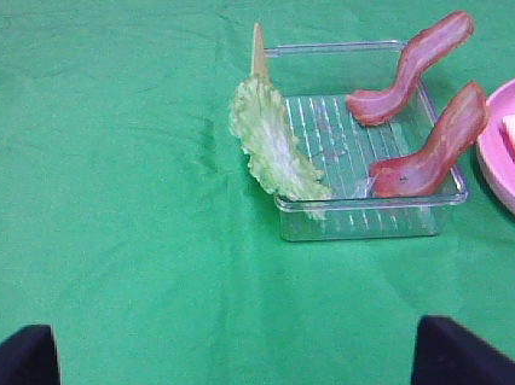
Right or left: which way to slide the gripper toward the lettuce? -> right
Along the approach direction, how far is the lettuce past the fingertips? -> 0.304 m
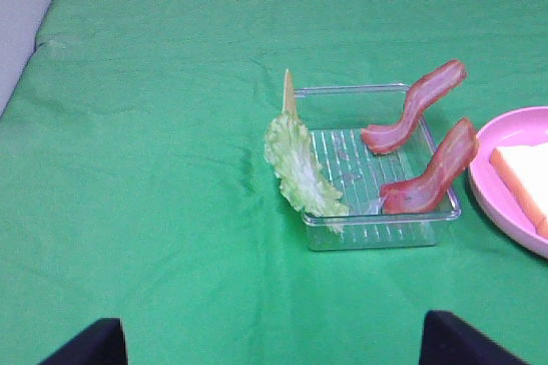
Right or left: which way to slide the gripper toward the bread? -> right
Along the approach direction, how far is the bread past the fingertips? -> 0.353 m
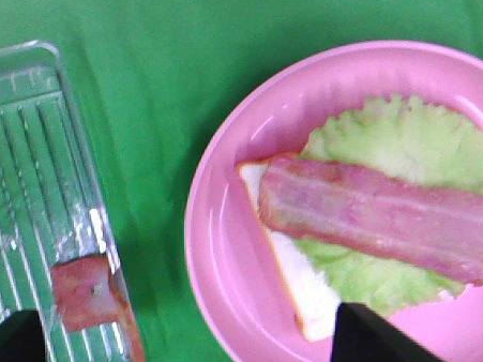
Right or left: which way to slide the gripper toward the plate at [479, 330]? -> right
Along the approach direction, how far is the plate past the fingertips? -> 0.155 m
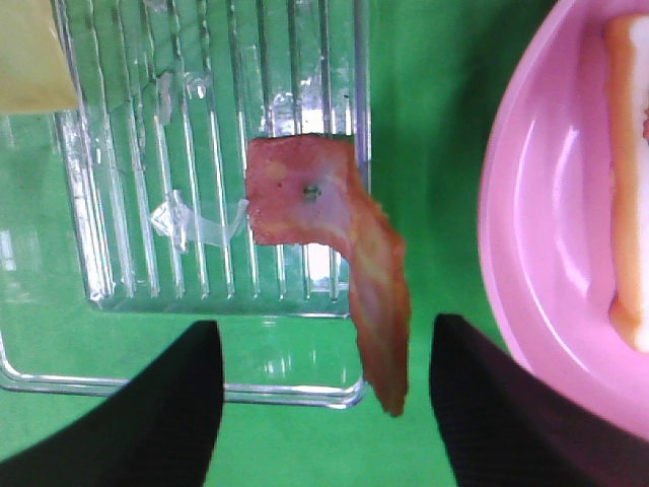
Right or left: which way to slide the gripper toward the plate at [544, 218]? -> right
Along the approach direction, how far is the plate past the fingertips? -> 0.060 m
